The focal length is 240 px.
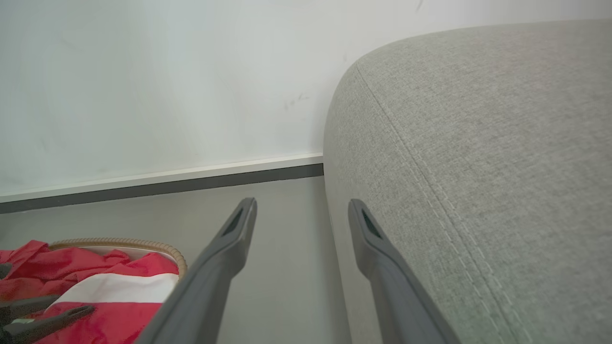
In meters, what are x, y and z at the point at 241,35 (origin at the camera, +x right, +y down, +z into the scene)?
(-0.104, -0.258, 0.380)

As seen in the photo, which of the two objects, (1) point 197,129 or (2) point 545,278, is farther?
(1) point 197,129

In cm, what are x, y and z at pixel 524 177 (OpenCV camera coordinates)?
(10.8, -0.6, 10.8)

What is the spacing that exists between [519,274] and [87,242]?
1.583 ft

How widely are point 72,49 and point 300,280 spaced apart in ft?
1.85

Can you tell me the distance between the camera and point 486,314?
0.09 metres

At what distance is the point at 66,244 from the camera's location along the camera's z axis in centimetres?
33.5

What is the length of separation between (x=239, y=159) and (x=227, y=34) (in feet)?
0.86

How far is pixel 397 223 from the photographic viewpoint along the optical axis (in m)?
0.14

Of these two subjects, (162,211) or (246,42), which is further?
(162,211)

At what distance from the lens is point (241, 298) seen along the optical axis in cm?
41.8

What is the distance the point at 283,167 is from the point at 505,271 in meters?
0.51

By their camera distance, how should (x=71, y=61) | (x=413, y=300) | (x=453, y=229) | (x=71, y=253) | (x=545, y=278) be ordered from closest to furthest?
(x=413, y=300) → (x=545, y=278) → (x=453, y=229) → (x=71, y=253) → (x=71, y=61)

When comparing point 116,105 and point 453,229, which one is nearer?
point 453,229

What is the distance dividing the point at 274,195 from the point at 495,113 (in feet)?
1.60

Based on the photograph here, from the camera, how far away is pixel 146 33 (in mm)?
365

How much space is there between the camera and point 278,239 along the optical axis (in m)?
0.50

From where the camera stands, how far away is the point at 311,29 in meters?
0.38

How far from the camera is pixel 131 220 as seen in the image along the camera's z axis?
55.3cm

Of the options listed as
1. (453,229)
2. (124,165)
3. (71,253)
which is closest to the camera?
(453,229)

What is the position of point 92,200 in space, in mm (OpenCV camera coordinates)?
(-566, 30, 601)

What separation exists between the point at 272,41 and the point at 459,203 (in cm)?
40.1

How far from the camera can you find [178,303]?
61 millimetres
